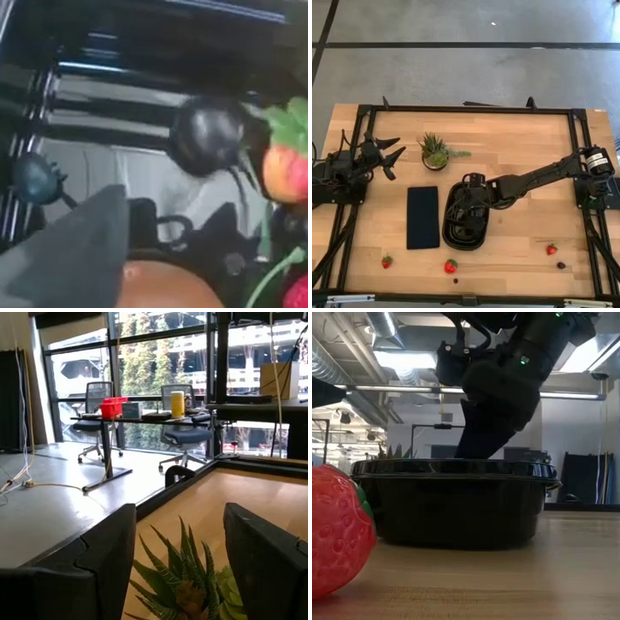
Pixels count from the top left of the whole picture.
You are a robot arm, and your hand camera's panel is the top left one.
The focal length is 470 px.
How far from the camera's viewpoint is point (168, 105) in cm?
15.2

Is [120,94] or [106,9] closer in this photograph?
[106,9]

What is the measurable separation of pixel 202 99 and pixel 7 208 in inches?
2.69

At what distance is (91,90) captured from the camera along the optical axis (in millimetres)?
150

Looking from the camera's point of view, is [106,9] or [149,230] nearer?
[106,9]

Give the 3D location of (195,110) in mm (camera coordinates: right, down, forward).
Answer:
(13, -13, 141)

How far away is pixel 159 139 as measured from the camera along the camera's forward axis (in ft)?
0.503

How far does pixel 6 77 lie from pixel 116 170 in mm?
46

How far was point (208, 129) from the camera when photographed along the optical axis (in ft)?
0.451

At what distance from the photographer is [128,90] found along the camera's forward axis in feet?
0.496

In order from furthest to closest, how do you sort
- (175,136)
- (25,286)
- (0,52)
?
1. (175,136)
2. (0,52)
3. (25,286)

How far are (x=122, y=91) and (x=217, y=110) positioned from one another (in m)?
0.032

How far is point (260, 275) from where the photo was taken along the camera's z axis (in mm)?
148

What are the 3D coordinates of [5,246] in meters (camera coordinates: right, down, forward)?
(-0.044, 0.028, 0.144)

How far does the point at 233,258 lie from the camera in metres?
0.149

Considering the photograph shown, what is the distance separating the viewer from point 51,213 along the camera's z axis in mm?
152

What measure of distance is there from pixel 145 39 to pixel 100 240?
2.55 inches
